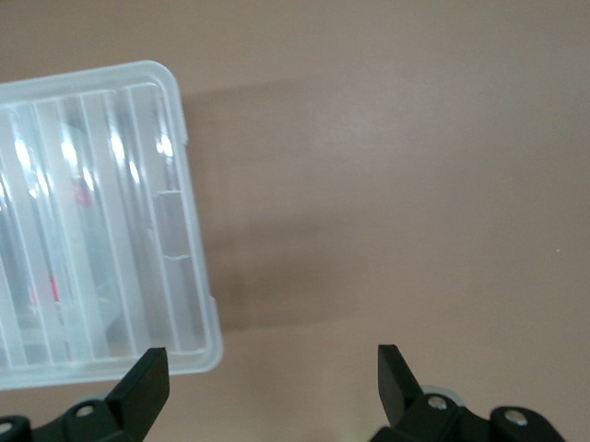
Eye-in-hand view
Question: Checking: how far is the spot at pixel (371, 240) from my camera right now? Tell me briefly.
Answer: The spot at pixel (371, 240) appears at a camera distance of 61.0 cm.

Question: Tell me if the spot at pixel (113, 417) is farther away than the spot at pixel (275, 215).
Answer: No

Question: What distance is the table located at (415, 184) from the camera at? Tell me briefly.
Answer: Relative to the camera, the table located at (415, 184) sits at a depth of 59.1 cm.

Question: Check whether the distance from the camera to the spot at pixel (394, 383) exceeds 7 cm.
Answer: Yes

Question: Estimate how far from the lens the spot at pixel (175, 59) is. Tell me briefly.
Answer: The spot at pixel (175, 59) sits 58.3 cm from the camera.

